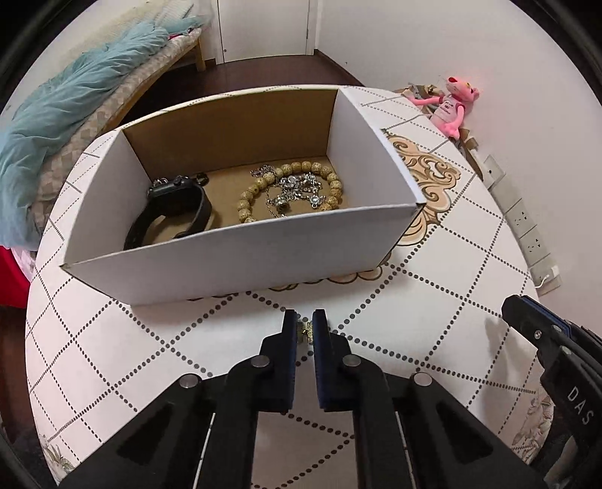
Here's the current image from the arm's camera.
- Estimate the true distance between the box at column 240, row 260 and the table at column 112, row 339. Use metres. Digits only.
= 0.125
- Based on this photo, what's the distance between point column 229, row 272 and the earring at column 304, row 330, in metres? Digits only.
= 0.056
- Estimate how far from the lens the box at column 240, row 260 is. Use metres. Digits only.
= 0.098
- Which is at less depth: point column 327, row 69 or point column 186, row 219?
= point column 186, row 219
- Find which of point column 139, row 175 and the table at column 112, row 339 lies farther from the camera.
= point column 139, row 175
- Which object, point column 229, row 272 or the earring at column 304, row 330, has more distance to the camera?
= earring at column 304, row 330
